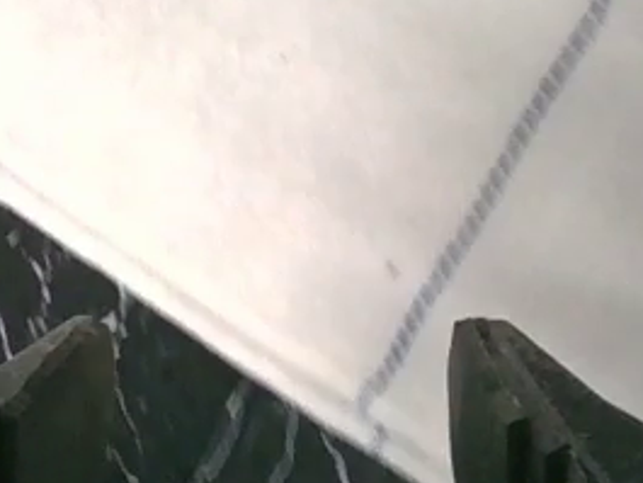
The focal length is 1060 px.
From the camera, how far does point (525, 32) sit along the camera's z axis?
0.740 ft

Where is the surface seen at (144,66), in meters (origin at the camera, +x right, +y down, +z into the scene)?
(-0.046, -0.046, 0.275)

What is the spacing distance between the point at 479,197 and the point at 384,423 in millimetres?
58

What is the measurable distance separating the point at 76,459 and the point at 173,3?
0.528 ft

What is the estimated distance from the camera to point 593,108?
8.65 inches

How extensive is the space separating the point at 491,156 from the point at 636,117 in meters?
0.033

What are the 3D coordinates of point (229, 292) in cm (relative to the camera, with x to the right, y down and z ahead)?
(-2.3, 1.3, 26.7)

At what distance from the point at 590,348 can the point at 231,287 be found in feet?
0.300

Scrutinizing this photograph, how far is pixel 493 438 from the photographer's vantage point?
0.121 meters

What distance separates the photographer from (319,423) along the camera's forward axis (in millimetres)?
257

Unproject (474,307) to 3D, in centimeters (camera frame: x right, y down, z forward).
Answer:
(3.4, 1.4, 23.5)

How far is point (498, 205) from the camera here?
0.757 feet

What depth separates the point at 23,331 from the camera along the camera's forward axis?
304 mm

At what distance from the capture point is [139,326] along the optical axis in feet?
0.928

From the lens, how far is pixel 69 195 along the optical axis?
291 millimetres

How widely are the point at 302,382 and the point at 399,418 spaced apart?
2.7cm

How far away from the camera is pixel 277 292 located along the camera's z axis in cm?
25.9

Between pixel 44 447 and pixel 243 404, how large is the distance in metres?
0.151
